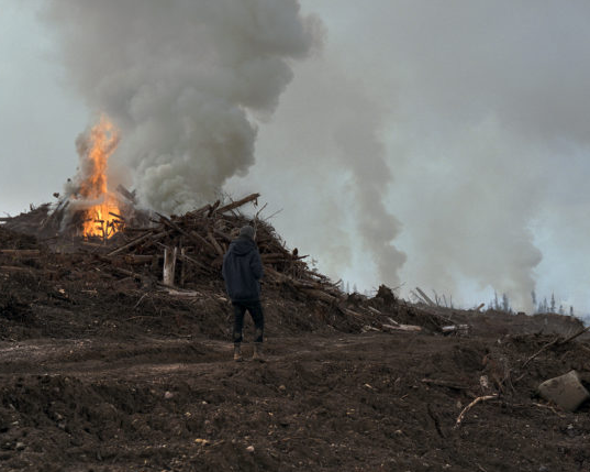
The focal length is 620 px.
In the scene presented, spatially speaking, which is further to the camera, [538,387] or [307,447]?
[538,387]

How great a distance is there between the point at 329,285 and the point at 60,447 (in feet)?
50.0

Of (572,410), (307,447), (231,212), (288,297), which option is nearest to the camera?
(307,447)

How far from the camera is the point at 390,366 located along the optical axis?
30.9 ft

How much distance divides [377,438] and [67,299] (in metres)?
9.01

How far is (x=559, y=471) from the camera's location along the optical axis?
6.73m

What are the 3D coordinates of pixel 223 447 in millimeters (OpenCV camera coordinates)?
(-621, 1831, 5439)

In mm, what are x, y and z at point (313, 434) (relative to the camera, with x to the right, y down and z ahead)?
(189, 2003, 6344)

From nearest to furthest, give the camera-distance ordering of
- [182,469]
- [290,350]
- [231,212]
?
1. [182,469]
2. [290,350]
3. [231,212]

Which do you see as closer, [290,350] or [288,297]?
[290,350]

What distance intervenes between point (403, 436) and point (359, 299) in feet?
44.7

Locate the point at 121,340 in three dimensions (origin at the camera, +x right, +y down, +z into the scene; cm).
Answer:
(-337, 202, 1205)

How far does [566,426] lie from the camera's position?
27.5 ft

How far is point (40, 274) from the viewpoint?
14411 mm

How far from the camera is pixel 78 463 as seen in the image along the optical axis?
193 inches

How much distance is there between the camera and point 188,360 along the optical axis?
33.9ft

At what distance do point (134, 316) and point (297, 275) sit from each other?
723cm

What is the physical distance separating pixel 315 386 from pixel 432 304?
24.7 metres

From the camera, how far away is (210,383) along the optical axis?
7626 mm

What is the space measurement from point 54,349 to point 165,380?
11.1 ft

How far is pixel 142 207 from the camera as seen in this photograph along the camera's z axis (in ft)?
111

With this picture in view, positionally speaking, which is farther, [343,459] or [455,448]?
[455,448]

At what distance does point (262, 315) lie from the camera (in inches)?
393
